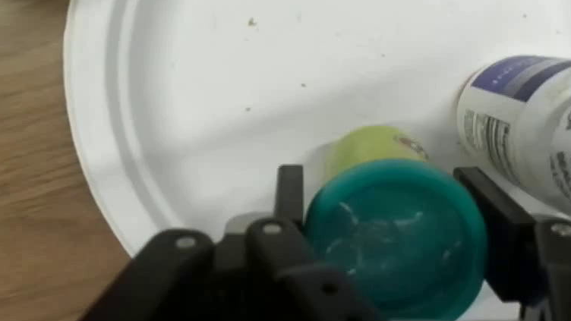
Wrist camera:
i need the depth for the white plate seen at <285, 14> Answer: Roughly 20.4cm from the viewpoint.
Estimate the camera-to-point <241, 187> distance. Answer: It's 22.1cm away.
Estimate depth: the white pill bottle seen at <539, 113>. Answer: That's 15.5cm.
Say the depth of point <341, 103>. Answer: About 21.5cm from the camera.
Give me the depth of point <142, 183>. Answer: That's 20.5cm.
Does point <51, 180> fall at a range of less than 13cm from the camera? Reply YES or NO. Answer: NO
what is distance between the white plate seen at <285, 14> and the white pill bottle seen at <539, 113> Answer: Approximately 9.6cm.
